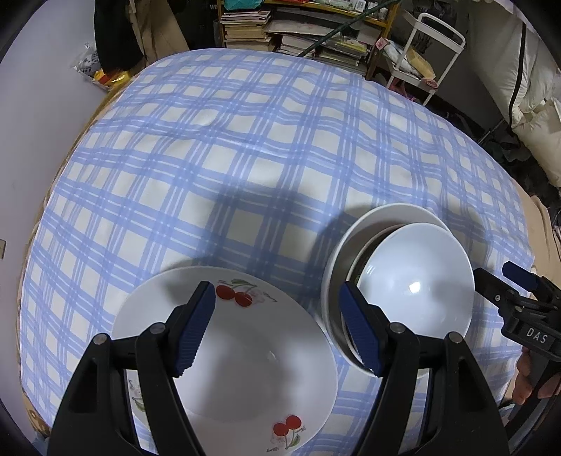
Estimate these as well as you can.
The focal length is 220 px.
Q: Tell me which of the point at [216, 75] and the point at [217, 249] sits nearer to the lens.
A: Of the point at [216, 75] and the point at [217, 249], the shallower in depth is the point at [217, 249].
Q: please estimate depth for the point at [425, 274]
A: The image puts the point at [425, 274] at a depth of 149 mm.
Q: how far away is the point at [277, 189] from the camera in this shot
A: Looking through the camera, the point at [277, 189] is about 198 mm away.
